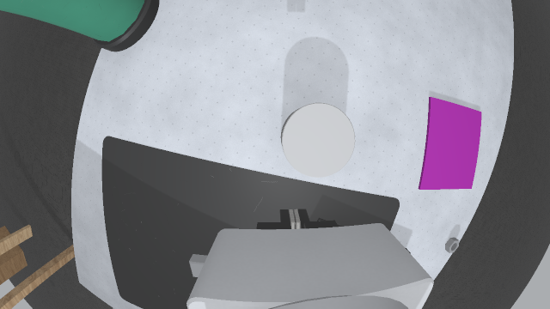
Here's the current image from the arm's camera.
The cylinder at column 318, row 140 sits 0.159 meters from the camera.
Straight-line distance, the nut at column 454, row 245 to the surface at column 443, row 258: 0.025 meters.
Along the camera's viewing axis, the nut at column 454, row 245 is 0.207 meters out.
distance from the tile at column 450, row 146 to the cylinder at column 318, row 140 is roughly 0.169 meters
The tile at column 450, row 146 is at a depth of 0.187 meters.
